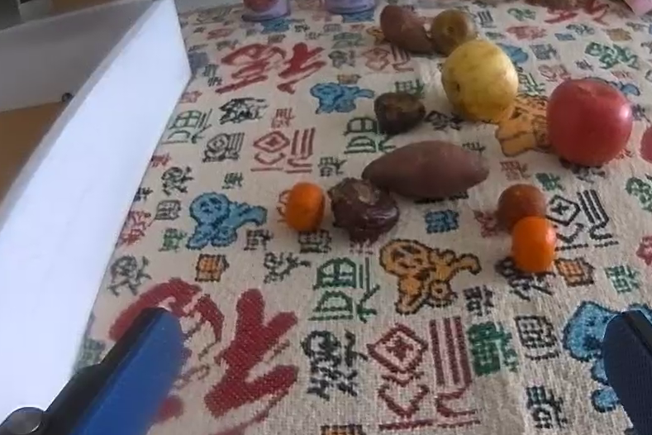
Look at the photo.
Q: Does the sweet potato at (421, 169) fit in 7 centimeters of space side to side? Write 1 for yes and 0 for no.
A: 1
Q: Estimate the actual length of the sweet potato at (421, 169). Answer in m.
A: 0.087 meters
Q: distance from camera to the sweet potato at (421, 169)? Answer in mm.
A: 339 millimeters
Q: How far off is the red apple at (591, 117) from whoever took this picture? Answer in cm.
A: 35.0 centimeters
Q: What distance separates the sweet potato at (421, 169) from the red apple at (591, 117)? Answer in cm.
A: 13.2 centimeters
